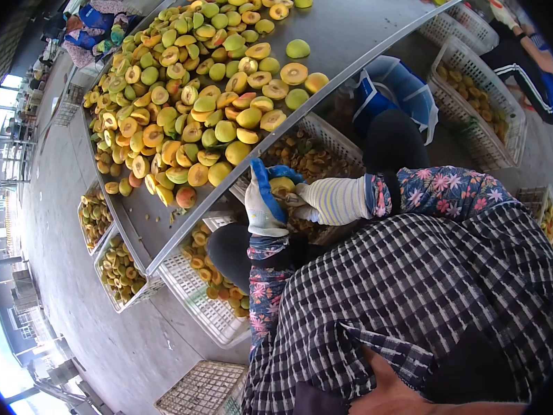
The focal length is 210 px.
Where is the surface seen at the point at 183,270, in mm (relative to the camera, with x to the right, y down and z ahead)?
(-435, 296, 906)

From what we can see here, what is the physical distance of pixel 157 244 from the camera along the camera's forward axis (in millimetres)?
614

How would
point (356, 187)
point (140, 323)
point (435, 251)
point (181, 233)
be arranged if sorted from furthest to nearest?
point (140, 323)
point (181, 233)
point (356, 187)
point (435, 251)

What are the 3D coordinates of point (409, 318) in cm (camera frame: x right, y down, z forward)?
(12.6, 10.4, 15.2)

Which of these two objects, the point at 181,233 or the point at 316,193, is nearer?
the point at 316,193

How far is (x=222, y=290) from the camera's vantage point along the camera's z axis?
0.924m

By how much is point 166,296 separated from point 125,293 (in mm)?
292

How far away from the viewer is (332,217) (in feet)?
1.045

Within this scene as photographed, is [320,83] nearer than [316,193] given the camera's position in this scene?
No

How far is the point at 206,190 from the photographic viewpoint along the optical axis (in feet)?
1.857

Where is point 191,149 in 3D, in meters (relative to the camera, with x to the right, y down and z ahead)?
(-0.224, -0.153, 0.519)

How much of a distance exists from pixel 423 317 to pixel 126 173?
0.935 m

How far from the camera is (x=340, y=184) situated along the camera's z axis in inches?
12.68

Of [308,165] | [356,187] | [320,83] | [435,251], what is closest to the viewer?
[435,251]

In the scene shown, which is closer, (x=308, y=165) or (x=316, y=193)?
(x=316, y=193)

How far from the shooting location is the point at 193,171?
0.513 meters

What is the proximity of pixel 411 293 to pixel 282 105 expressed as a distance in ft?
1.623

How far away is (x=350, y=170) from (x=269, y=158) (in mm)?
359

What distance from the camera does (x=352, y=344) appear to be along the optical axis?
0.569ft

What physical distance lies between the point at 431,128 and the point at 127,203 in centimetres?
107.6

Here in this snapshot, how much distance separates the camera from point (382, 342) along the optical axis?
141mm

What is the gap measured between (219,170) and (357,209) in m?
0.344

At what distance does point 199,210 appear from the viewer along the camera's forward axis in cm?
50.4
